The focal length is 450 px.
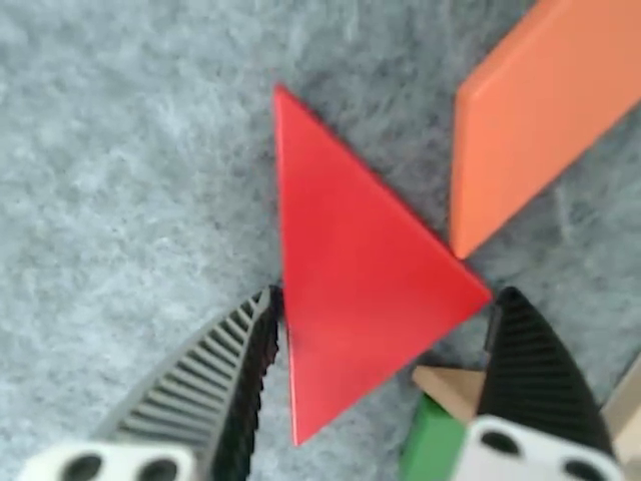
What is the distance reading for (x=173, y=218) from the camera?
110 mm

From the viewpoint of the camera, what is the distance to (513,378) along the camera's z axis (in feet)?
0.286

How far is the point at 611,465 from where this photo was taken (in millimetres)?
66

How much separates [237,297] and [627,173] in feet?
0.327

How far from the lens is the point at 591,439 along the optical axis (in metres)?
0.074

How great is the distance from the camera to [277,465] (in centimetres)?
15.7

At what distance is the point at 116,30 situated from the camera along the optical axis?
91 mm

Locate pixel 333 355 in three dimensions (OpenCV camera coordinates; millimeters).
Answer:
(5, 32, 123)

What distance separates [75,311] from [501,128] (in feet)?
0.378

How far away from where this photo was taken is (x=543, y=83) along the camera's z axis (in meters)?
0.091

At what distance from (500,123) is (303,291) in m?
0.058

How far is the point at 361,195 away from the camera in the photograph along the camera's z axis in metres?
0.102

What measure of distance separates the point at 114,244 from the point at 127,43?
4.7 cm

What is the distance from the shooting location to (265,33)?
92 mm

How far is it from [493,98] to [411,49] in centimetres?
1.9

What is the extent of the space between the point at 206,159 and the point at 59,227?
0.134ft

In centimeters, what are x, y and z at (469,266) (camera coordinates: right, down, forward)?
(4.2, 0.8, 12.2)

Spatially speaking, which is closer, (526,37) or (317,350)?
(526,37)

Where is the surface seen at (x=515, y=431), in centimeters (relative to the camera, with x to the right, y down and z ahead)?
(3.2, 3.1, 7.2)
